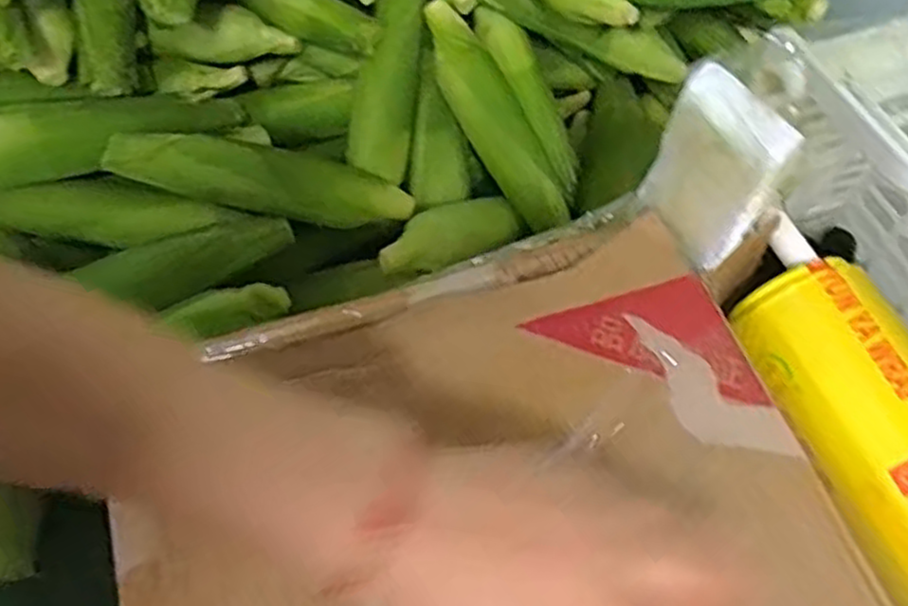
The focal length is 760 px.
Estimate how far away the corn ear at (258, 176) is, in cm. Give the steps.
Edges: (105, 148), (414, 211)
Physical size ≈ 26.8 cm
Apparent size = √((414 - 105)² + (211 - 148)²) = 315 px
Depth = focal length · physical size / apparent size = 760 · 26.8 / 315 = 64.7 cm
